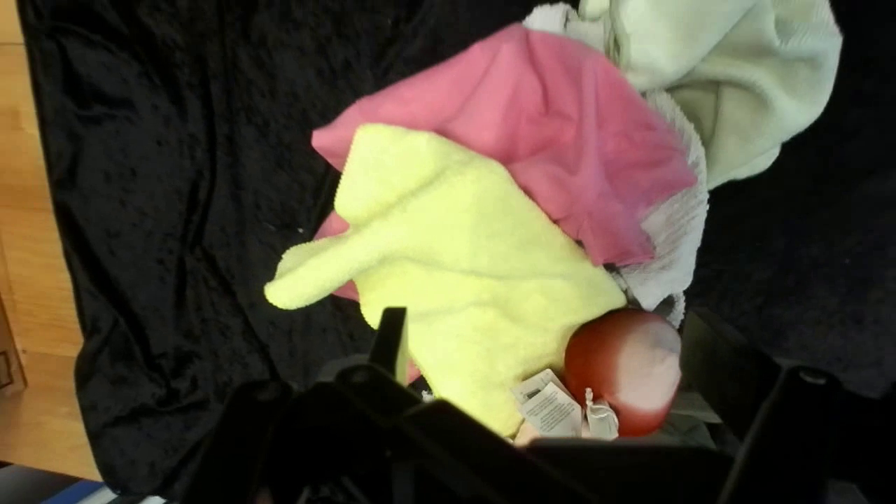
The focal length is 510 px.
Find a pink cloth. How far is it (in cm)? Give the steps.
Position in the image: (527, 99)
Opposite edges: (397, 83), (684, 188)
Size in pixels = √((684 - 397)² + (188 - 83)²) = 306 px
Actual size ≈ 18.4 cm
Distance = focal length · actual size / size in pixels = 510 · 18.4 / 306 = 30.7 cm
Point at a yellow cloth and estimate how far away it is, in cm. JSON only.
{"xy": [452, 250], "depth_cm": 28.1}
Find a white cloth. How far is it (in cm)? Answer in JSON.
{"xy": [742, 54], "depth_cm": 27.9}
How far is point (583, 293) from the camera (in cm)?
29.4
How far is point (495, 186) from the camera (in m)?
0.260
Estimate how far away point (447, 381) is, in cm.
36.7
